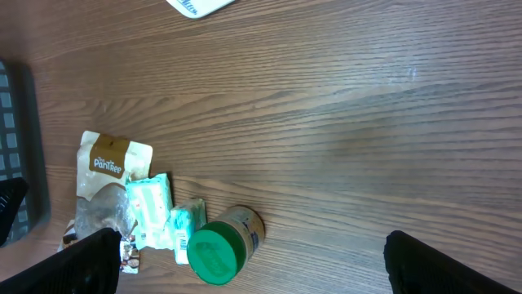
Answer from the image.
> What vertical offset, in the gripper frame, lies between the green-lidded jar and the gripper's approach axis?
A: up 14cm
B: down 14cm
B: down 14cm
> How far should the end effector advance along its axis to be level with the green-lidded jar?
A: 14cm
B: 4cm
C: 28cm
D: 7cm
A: 14cm
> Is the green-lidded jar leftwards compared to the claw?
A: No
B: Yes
B: Yes
